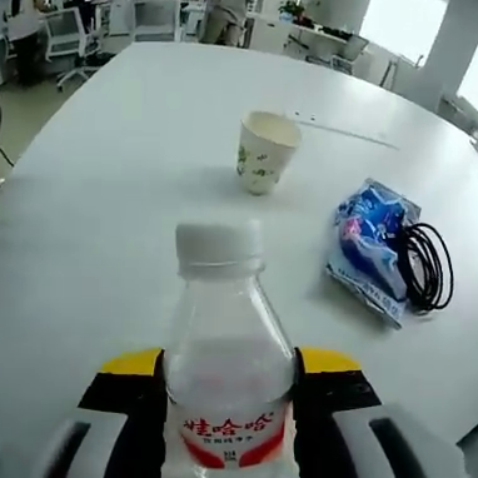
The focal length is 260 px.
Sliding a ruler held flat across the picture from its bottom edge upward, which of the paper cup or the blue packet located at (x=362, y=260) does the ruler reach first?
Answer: the blue packet
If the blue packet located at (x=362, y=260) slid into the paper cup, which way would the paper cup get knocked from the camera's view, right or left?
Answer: left
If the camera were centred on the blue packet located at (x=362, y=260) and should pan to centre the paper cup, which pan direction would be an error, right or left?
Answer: right
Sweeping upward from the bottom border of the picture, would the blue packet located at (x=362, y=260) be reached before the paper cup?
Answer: yes
